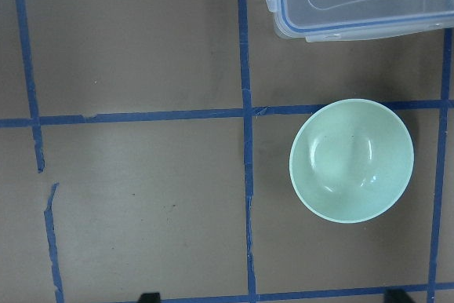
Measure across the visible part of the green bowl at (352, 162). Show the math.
True span ≈ 13.6 cm
Opposite edges: (351, 99), (351, 222)
Apparent span = 222 − 99 = 123 px
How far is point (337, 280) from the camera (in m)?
0.482
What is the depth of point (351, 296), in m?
0.487
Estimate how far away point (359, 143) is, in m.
0.442
